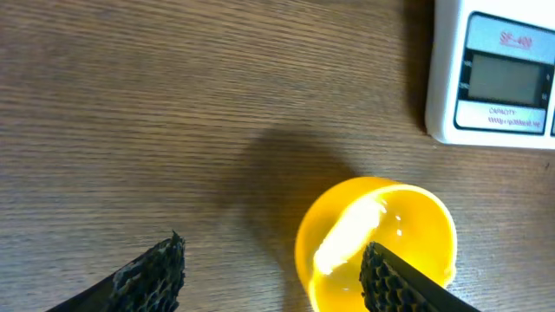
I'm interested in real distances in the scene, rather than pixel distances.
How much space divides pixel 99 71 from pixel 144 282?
0.263ft

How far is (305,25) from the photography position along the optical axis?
12.9 centimetres

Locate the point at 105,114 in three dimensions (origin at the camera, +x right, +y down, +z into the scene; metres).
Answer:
(-0.065, -0.016, 0.105)

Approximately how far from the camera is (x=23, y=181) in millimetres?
98

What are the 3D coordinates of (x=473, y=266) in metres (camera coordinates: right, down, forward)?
(0.114, 0.065, 0.163)

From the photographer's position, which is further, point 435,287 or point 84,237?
point 84,237

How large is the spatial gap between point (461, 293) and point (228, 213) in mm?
144

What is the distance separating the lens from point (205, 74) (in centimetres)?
11.6

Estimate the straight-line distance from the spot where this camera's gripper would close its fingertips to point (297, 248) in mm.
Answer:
22

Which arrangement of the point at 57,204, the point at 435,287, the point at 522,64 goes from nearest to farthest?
the point at 435,287, the point at 57,204, the point at 522,64

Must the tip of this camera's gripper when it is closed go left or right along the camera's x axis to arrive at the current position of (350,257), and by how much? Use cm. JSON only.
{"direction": "right", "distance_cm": 3.3}

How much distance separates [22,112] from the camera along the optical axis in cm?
9.7

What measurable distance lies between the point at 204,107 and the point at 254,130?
0.02 m

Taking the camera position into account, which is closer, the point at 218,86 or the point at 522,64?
the point at 218,86

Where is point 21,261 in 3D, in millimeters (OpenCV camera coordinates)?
(-90, 37, 98)

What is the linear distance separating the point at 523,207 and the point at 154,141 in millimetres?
217

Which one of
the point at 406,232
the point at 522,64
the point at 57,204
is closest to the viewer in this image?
the point at 57,204

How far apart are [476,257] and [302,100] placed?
0.14 metres

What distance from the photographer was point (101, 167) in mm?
105

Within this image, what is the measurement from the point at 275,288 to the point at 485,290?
133 mm

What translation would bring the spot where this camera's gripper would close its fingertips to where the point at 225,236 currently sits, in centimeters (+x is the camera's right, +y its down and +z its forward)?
(-2.2, 0.0, 2.4)

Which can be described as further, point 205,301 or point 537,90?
point 537,90

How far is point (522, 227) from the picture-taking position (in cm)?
17.6

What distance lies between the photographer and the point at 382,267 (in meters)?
0.08

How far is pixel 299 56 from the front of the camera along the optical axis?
0.421ft

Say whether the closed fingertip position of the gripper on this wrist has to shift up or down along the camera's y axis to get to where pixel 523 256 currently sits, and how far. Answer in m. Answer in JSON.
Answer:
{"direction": "down", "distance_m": 0.030}

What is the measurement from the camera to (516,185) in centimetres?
17.4
